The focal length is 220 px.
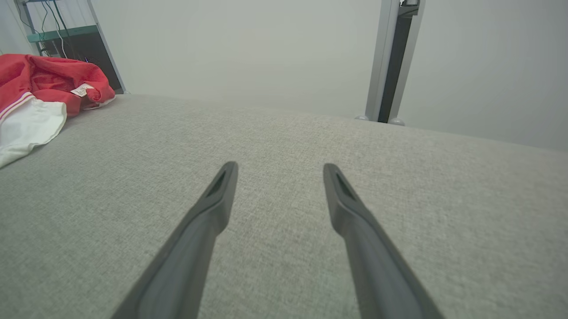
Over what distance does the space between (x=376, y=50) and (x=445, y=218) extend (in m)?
0.502

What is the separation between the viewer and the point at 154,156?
20.7 centimetres

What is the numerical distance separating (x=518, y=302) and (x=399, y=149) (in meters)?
0.141

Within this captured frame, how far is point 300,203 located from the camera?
0.147 meters

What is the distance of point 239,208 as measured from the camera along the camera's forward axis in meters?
0.146

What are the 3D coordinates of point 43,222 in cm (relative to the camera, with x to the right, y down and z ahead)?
(-16.6, 3.2, 14.1)

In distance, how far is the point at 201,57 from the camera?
2.378ft

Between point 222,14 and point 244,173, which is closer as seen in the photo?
point 244,173

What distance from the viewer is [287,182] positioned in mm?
165

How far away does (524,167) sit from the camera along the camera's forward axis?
17.6 cm

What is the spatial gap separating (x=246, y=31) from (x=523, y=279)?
2.371 ft

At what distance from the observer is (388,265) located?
0.062m

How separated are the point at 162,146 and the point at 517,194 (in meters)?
0.302

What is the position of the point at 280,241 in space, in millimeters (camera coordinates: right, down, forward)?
(-3, 37, 123)

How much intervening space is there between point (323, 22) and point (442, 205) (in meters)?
0.541

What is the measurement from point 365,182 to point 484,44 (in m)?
0.505

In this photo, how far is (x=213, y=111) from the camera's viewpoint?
0.320 metres

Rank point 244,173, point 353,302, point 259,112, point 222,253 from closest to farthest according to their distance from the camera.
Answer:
point 353,302
point 222,253
point 244,173
point 259,112

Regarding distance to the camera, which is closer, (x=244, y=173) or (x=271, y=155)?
(x=244, y=173)

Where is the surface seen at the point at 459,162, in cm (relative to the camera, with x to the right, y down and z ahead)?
(14.6, -1.1, 18.2)

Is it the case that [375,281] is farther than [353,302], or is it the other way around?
[353,302]

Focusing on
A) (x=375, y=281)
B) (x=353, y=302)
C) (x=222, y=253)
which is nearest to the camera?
(x=375, y=281)

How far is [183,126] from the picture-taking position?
0.881ft
